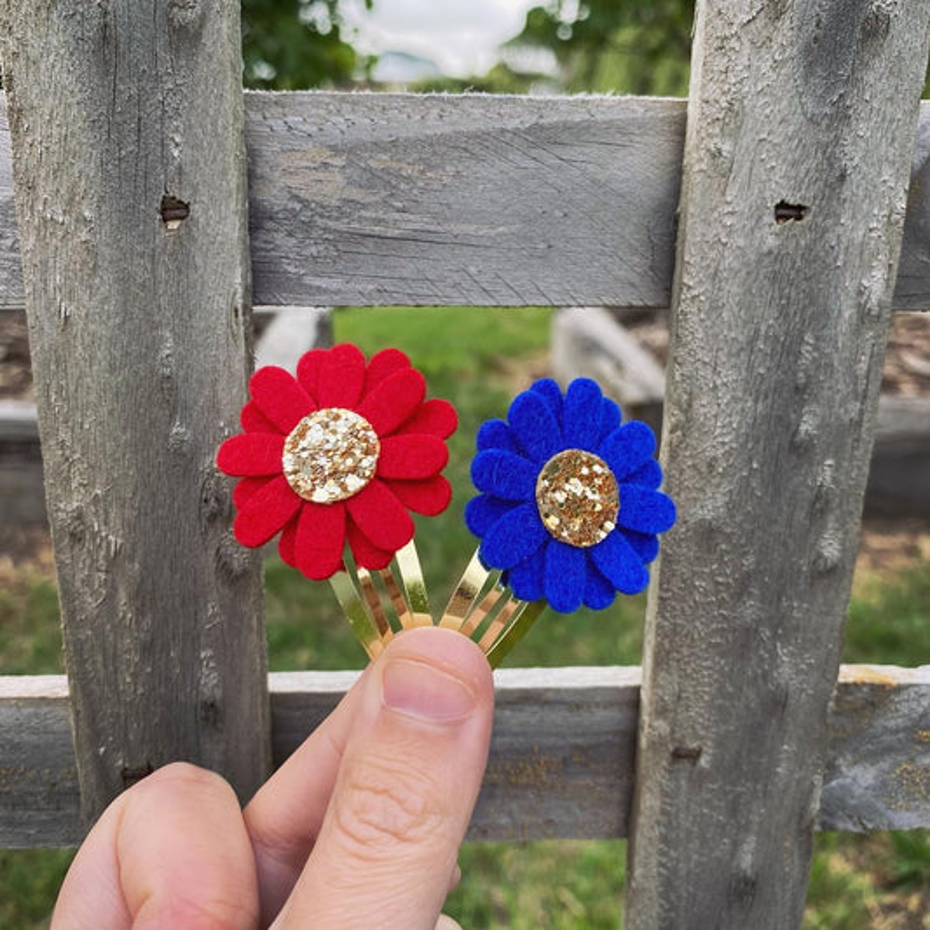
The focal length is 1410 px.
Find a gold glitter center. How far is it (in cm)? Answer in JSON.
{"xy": [578, 498], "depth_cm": 23.2}
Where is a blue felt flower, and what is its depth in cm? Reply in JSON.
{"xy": [567, 498], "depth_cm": 23.2}
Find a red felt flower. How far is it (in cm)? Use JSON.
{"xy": [339, 458], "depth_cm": 22.9}
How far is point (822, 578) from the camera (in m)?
0.282
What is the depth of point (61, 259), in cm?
25.5
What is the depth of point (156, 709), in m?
0.284
